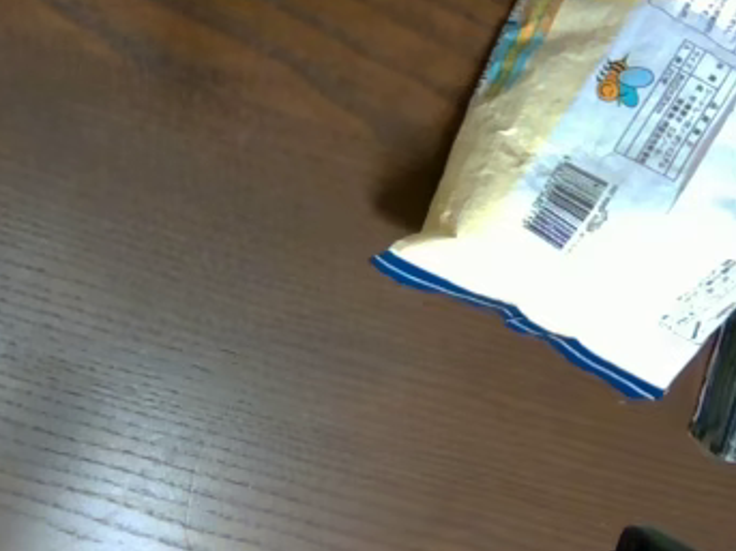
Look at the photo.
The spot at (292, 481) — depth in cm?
28 cm
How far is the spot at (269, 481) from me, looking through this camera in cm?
27 cm
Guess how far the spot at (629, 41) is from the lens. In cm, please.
23 cm
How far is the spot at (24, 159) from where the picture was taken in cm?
22 cm
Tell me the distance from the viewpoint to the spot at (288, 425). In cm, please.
27 cm
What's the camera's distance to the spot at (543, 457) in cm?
30 cm
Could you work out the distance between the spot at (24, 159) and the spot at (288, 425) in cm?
14 cm
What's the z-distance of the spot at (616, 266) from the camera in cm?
23 cm
